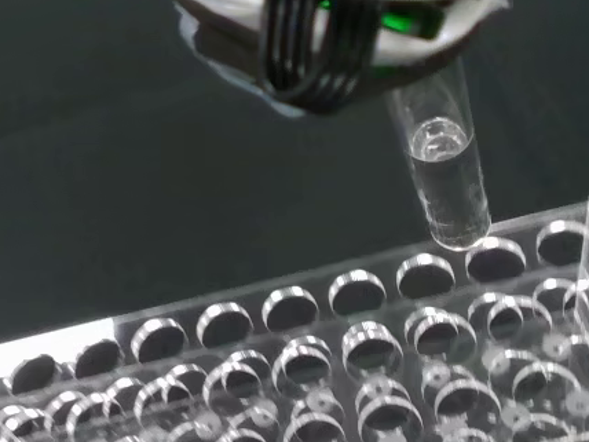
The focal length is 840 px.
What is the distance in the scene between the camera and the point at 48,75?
1.696 ft

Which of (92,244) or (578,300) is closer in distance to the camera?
(578,300)

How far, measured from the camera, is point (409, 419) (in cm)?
33.1

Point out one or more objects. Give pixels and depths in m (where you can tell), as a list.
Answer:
- rack [291, 441]: 0.336 m
- tube [443, 174]

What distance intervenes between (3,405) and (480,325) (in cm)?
19.7

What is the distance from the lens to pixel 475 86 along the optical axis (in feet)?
1.456

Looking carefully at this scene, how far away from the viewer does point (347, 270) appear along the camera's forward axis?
0.301 metres

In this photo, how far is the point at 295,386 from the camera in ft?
1.147

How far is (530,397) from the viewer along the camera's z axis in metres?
0.329

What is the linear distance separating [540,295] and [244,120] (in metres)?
0.192

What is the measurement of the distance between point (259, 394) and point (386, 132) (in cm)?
15.8

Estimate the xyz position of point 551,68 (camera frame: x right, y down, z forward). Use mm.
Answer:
(131, -78, 441)

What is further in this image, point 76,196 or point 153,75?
point 153,75

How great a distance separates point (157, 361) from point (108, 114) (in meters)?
0.184

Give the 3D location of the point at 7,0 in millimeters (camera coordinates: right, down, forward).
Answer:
(-198, -152, 576)

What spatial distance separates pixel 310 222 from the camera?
40.7 cm

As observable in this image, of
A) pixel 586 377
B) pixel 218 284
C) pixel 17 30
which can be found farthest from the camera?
pixel 17 30

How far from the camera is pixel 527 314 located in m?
0.342
